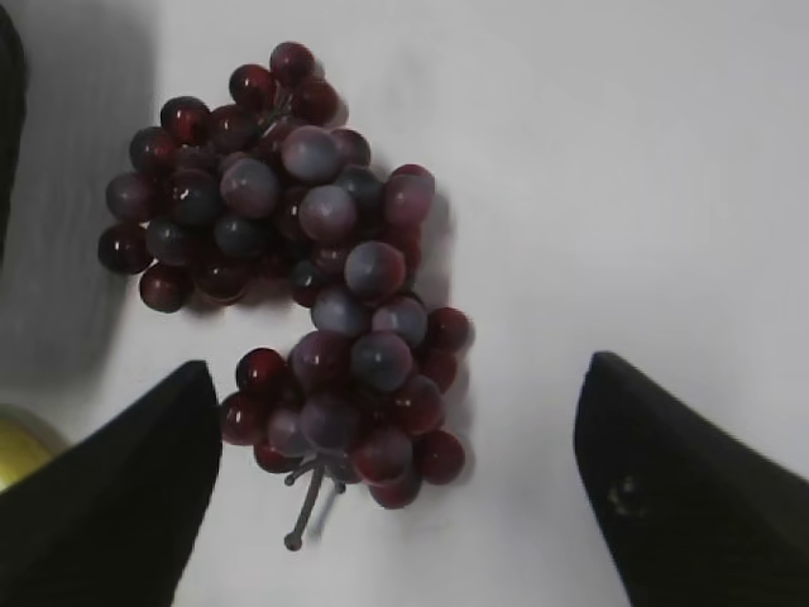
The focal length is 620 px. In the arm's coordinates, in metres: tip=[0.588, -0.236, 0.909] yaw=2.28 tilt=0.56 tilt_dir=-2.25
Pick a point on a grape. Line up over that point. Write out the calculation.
Grape: pixel (292, 215)
Where the gripper would land: (427, 387)
Error right in the image ≈ -0.043 m
Error up in the image ≈ 0.058 m
Image right, in the arm's axes = (cos(yaw), sin(yaw)) = (cos(2.28), sin(2.28)) = (-0.651, 0.759)
Image up, in the arm's axes = (-sin(yaw), cos(yaw)) = (-0.759, -0.651)
Move = error right × image right + error up × image up = -0.043 × (-0.651, 0.759) + 0.058 × (-0.759, -0.651) = (-0.016, -0.070) m
New position = tip + move = (0.588, -0.236) + (-0.016, -0.070) = (0.572, -0.306) m
Length of the move = √((-0.016)² + (-0.070)²) = 0.072 m
Lined up before moving (within 0.02 m)? 0.072 ≥ 0.02, so no
